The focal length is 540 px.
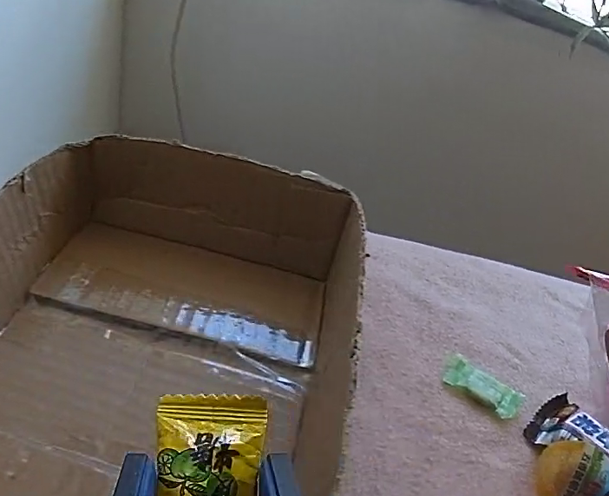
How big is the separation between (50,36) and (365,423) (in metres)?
0.41

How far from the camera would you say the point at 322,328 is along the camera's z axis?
27.8 centimetres

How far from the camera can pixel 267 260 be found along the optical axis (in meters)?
0.32

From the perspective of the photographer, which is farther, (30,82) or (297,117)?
(297,117)

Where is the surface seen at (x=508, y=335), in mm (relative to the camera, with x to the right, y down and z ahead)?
(135, 52, 328)

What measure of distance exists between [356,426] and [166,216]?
16.6 cm

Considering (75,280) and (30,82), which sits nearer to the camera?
(75,280)

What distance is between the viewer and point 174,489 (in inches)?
4.27

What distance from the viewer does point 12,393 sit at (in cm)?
20.4

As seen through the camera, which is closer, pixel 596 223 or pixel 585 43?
pixel 585 43

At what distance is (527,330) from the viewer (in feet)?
1.11

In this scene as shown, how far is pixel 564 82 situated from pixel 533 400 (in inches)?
23.57

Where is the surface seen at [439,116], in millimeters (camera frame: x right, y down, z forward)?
(195, -189, 732)

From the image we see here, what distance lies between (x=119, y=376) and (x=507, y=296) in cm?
27.0

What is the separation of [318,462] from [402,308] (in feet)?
0.53

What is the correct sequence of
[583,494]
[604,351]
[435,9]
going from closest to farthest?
[604,351], [583,494], [435,9]

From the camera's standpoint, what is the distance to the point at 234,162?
296mm

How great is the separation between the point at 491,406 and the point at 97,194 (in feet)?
0.86

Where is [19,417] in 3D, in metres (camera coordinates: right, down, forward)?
(-0.120, 0.070, 0.194)

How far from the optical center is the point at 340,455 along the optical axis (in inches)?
6.02

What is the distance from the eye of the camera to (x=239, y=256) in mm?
320

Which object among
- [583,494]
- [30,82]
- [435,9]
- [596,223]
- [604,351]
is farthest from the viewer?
[596,223]

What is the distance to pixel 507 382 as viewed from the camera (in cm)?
29.1
